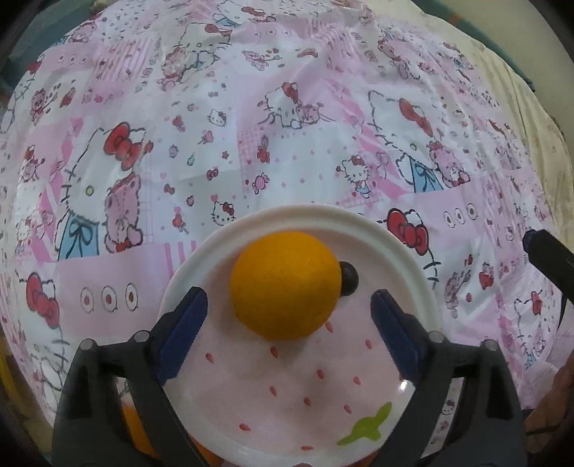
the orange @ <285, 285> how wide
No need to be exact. Around 0.06 m, I'd say.
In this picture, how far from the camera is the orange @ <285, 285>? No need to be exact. 0.10 m, roughly.
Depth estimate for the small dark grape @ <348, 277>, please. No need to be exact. Roughly 0.15 m from the viewpoint.
